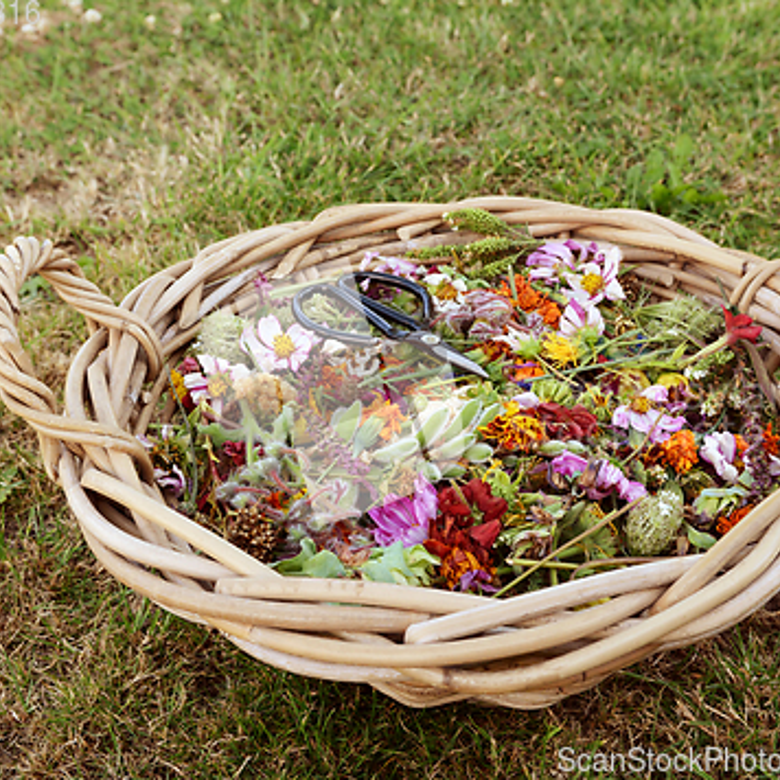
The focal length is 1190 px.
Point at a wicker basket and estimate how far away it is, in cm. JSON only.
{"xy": [432, 618], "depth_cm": 66.0}
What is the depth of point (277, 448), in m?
0.747
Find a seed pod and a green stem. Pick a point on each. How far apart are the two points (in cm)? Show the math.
Seed pod: pixel (656, 522), depth ≈ 74.5 cm
Green stem: pixel (570, 544), depth ≈ 73.8 cm
Difference across the image ≈ 5.6 cm
Depth difference = 74.5 - 73.8 = 0.7 cm
Distance = sqrt(difference across the image^2 + depth difference^2) = sqrt(5.6^2 + 0.7^2) = 5.6 cm
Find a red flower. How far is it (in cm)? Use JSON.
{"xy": [467, 533], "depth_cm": 72.3}
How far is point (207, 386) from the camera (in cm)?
79.0
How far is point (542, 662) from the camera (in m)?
0.655
